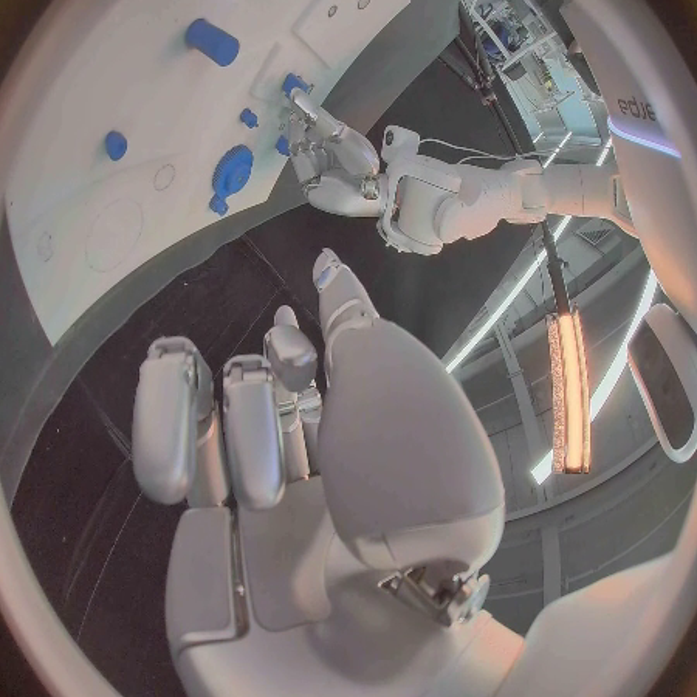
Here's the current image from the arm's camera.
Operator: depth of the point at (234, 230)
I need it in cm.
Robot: 35.0 cm
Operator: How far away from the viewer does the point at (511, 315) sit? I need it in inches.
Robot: 105.9 in
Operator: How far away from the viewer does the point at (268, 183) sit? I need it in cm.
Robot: 33.4 cm
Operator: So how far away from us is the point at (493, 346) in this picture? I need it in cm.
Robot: 268.0 cm
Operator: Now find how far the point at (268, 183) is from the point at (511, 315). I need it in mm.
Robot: 3604 mm
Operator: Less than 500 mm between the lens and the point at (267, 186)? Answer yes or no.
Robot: yes
